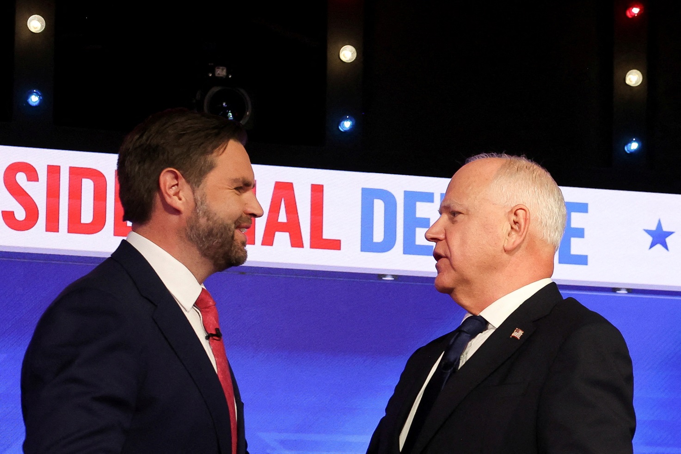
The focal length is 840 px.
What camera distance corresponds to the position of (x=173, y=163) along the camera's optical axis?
1939 millimetres

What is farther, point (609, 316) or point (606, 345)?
point (609, 316)

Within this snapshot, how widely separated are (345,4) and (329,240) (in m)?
1.76

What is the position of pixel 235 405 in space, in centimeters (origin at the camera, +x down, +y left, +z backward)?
(40, 23, -186)

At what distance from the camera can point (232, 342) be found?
3.83 m

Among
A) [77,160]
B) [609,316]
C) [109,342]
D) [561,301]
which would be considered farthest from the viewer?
[609,316]

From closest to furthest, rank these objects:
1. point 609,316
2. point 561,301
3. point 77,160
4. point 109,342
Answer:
point 109,342 → point 561,301 → point 77,160 → point 609,316

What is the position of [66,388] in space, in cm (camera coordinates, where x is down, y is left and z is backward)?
(29, 49, -151)

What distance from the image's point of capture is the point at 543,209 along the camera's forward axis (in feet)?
6.61

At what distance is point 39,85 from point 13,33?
0.57 metres

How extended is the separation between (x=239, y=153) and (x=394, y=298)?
7.01ft

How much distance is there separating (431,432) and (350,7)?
3561mm

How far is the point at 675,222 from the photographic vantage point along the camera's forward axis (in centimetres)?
405

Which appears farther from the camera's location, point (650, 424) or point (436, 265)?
point (650, 424)

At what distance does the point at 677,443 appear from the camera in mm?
4098

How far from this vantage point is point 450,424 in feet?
5.73

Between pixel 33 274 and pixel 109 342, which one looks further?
pixel 33 274

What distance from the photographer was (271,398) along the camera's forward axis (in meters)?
3.83

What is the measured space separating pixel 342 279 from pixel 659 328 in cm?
163

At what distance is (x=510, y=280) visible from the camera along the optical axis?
78.9 inches

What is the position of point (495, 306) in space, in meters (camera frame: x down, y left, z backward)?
(0.19, -0.37, -1.98)

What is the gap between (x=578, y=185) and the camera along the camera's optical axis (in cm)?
450

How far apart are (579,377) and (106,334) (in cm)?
92
